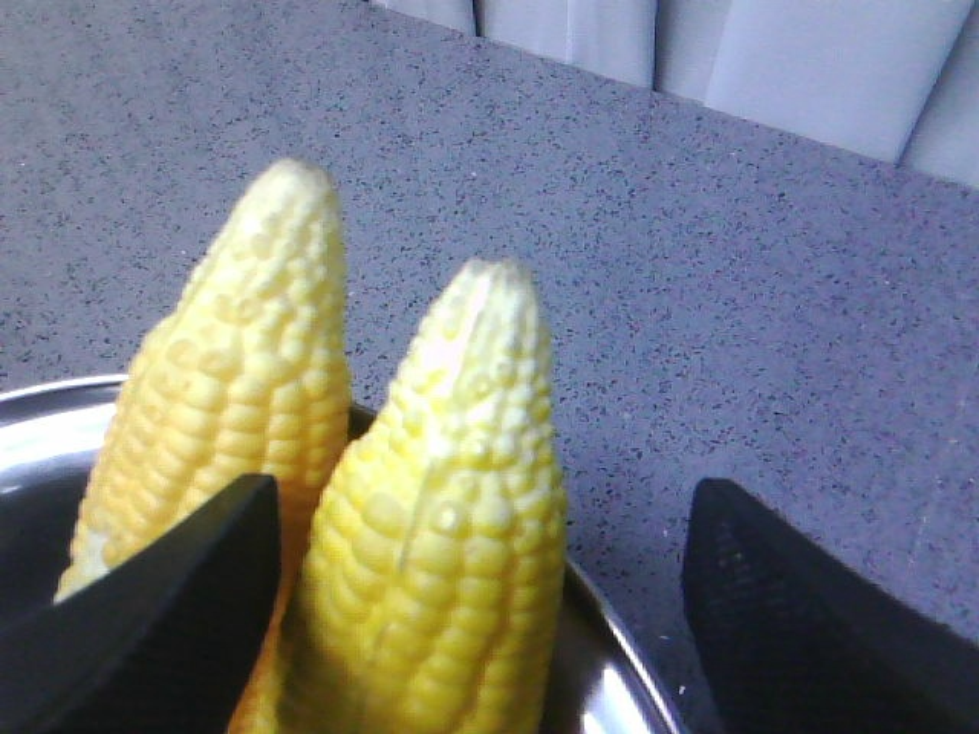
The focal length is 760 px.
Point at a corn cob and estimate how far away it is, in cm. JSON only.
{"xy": [419, 623], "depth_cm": 10.6}
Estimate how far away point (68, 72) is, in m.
0.501
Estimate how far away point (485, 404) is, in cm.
10.9
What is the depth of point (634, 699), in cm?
14.3
